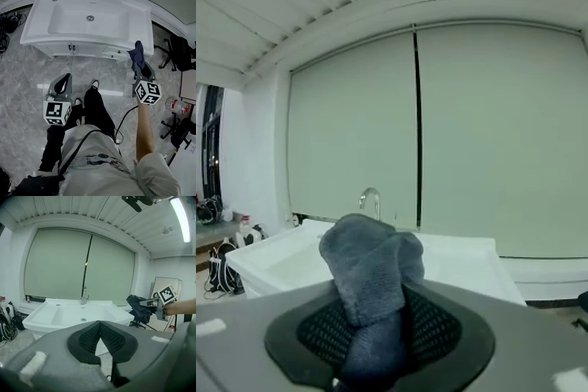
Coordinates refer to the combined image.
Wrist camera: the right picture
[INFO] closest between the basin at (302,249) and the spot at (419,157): the basin at (302,249)
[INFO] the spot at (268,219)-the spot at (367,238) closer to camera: the spot at (367,238)
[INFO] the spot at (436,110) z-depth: 125 cm
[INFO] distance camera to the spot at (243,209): 214 cm
